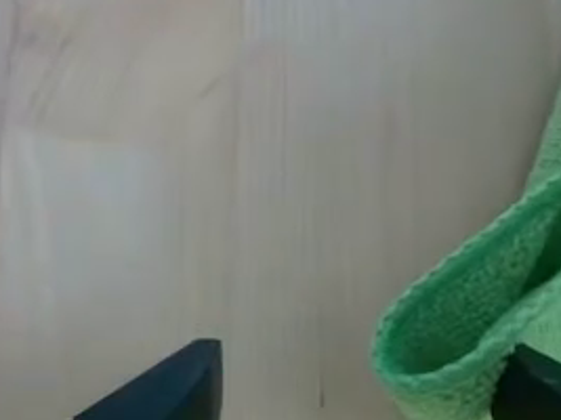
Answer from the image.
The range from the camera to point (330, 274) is 15 centimeters.
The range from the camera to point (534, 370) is 9 centimeters.
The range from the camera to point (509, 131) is 19 centimeters.
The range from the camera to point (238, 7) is 16 centimeters.
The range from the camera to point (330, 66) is 17 centimeters.
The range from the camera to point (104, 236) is 14 centimeters.
